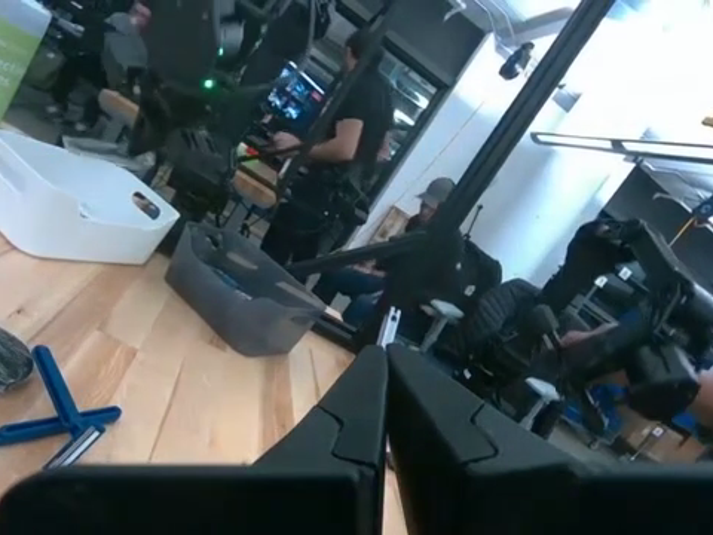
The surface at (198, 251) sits 0.70 metres from the camera.
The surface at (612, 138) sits 3.30 metres from the camera.
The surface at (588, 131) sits 3.56 metres from the camera.
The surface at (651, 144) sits 2.97 metres from the camera.
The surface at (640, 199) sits 4.22 metres from the camera.
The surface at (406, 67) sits 4.02 metres from the camera.
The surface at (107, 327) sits 0.47 metres from the camera.
